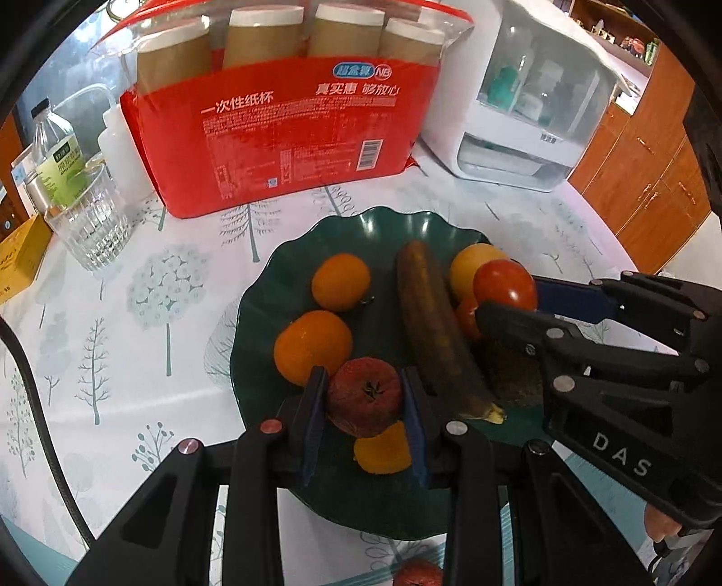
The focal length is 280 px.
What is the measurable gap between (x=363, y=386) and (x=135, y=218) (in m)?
0.313

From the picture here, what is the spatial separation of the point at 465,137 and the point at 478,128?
0.94 inches

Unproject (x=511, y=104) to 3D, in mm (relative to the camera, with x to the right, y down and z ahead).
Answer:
(203, -268, 255)

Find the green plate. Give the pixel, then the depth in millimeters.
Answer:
[289,271], 190 millimeters

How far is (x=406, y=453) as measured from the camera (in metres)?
0.128

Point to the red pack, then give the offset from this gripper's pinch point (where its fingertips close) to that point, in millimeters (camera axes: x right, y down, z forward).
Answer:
(289, 131), offset (-58, -180, 63)

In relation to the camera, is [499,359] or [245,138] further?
[245,138]

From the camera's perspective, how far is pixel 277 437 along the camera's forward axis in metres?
0.073

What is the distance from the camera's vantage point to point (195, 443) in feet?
0.218

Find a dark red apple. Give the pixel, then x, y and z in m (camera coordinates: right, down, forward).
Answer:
(364, 397), at (0.002, 0.034, 0.100)

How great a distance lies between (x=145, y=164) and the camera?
0.537ft

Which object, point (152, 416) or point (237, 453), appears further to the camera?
point (152, 416)

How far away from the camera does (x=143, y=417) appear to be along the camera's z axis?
138mm

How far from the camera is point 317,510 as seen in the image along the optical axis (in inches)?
4.35

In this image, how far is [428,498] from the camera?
131 millimetres

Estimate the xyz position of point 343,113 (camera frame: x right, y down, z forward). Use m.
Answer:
(-0.014, -0.164, 0.195)

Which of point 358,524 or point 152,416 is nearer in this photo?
point 358,524

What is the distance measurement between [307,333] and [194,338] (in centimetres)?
9.9

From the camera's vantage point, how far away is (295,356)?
0.455ft

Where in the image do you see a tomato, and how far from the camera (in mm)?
[504,285], 120 mm

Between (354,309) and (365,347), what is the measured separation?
2.9cm
